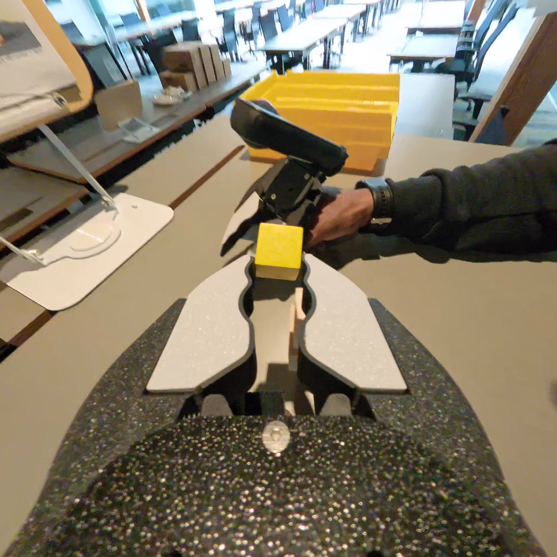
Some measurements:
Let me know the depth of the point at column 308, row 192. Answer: The camera is 23.6 cm from the point at column 308, row 192.
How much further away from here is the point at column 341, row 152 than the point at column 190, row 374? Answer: About 17.6 cm further away.
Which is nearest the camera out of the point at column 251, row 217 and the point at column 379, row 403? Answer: The nearer one is the point at column 379, row 403.
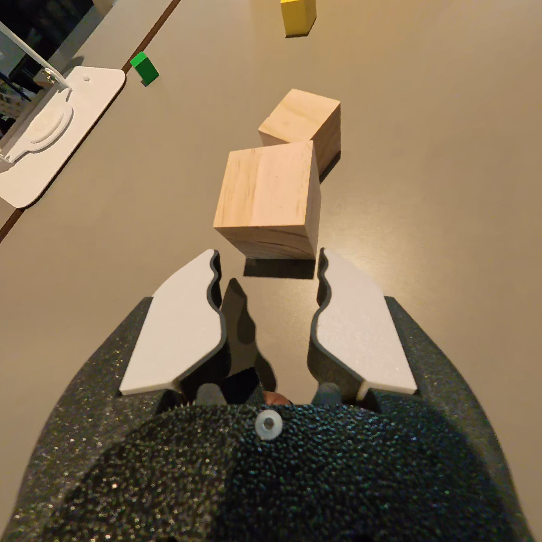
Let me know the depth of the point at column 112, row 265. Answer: The camera is 20.7 cm from the point at column 112, row 265.
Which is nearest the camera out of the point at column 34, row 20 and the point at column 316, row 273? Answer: The nearer one is the point at column 316, row 273.
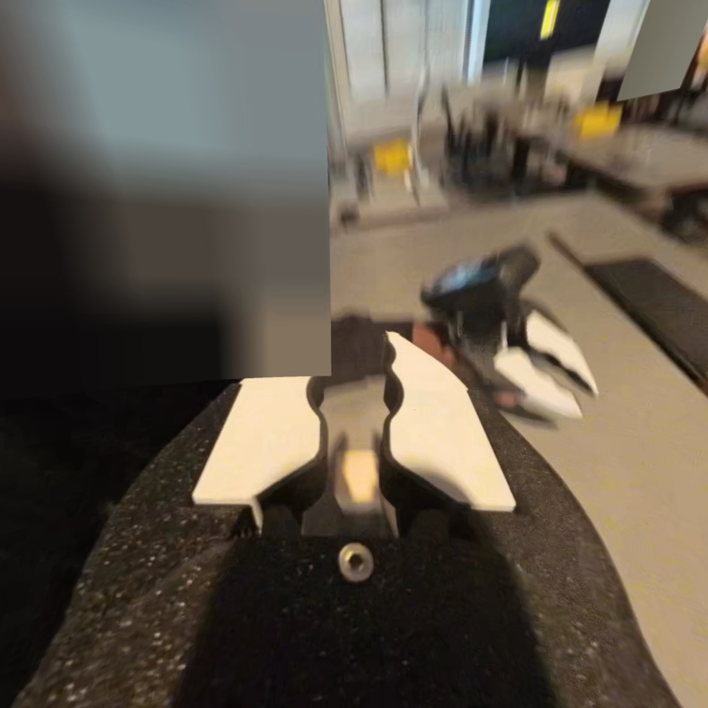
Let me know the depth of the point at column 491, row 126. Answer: The camera is 364.4 cm from the point at column 491, row 126.
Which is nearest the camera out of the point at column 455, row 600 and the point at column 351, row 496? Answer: The nearer one is the point at column 455, row 600.
